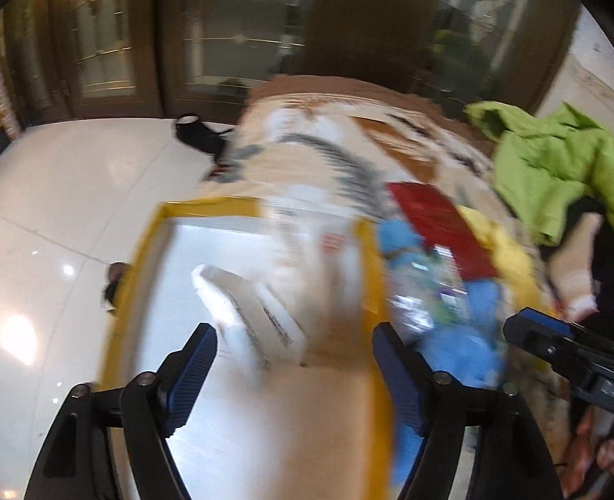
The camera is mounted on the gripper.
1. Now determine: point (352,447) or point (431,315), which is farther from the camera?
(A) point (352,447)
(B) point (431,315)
B
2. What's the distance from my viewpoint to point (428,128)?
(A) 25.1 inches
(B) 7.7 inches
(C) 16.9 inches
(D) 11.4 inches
C
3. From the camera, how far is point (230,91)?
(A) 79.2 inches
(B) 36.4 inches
B
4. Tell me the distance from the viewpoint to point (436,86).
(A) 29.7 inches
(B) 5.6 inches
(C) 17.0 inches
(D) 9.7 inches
A
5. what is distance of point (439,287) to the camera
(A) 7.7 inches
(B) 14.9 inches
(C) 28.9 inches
A
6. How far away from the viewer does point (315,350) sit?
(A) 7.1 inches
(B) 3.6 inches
A
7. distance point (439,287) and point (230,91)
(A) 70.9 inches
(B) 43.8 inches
B
